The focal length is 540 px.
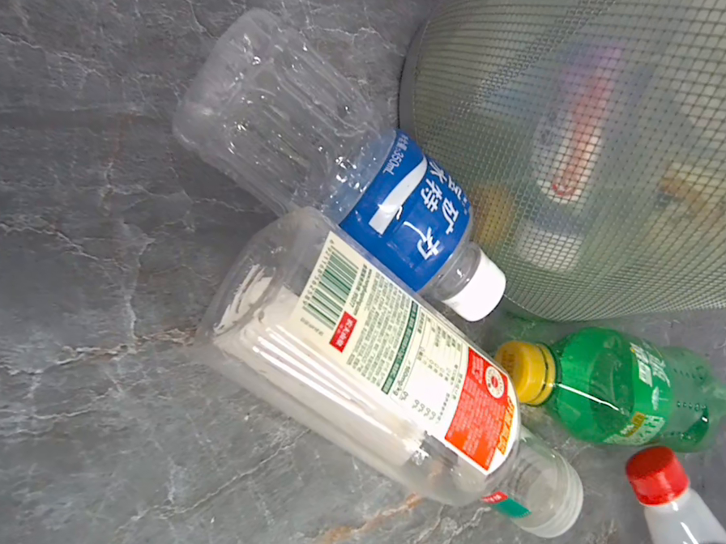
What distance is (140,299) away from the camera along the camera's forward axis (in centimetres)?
23.2

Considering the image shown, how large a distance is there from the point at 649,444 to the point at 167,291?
27.2cm

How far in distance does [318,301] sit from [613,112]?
0.126m

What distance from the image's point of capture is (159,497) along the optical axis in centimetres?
22.1

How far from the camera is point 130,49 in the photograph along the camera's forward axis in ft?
0.815

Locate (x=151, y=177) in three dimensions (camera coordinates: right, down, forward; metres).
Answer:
(-0.089, -0.038, 0.243)

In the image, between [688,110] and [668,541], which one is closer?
[688,110]

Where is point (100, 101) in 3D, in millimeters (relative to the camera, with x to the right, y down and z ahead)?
(-108, -67, 238)

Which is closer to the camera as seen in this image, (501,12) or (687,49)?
(687,49)

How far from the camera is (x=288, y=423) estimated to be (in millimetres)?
251

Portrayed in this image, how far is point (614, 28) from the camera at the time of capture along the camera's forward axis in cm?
18.6

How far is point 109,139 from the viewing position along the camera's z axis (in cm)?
23.7

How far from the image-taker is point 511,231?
267mm

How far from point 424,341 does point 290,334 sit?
5.7cm

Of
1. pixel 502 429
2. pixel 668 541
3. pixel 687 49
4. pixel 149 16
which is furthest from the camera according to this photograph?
pixel 668 541

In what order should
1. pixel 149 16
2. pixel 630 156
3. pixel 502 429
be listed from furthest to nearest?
pixel 149 16, pixel 502 429, pixel 630 156

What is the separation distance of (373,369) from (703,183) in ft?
0.431

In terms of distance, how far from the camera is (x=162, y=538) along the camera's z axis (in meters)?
0.220

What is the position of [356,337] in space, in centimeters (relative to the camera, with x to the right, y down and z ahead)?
(-0.1, 2.2, 19.4)

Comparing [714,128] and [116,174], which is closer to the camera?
[714,128]

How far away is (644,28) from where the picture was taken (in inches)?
6.92

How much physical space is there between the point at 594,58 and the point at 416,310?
11.1 cm

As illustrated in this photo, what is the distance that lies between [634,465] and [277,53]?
276 mm
